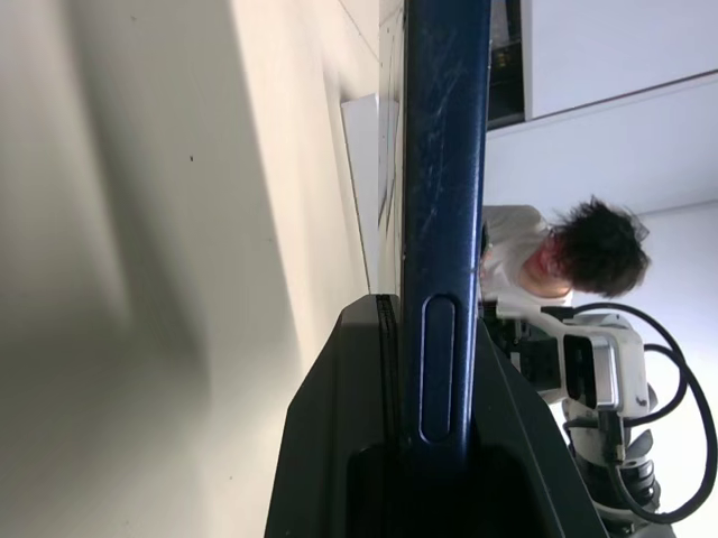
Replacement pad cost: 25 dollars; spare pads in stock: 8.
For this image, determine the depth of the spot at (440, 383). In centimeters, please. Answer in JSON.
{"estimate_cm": 5.8}

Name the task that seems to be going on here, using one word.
Gripping

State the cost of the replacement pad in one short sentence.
The replacement pad costs 25 dollars.

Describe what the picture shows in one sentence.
A sideways view from a gripper camera shows a long, scuffed dark blue object at the black fingers, with a pale surface on one side and a person and robotic equipment on the other.

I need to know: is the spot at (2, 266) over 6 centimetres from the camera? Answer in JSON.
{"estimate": true}

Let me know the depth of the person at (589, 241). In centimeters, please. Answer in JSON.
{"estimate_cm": 95.1}

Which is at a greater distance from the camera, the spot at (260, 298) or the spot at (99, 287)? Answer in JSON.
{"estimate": "spot at (260, 298)"}

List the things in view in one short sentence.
In view are a dark blue bar-like object, black gripper fingers, a pale surface, a person with dark hair, and a white and black robot arm with black cables.

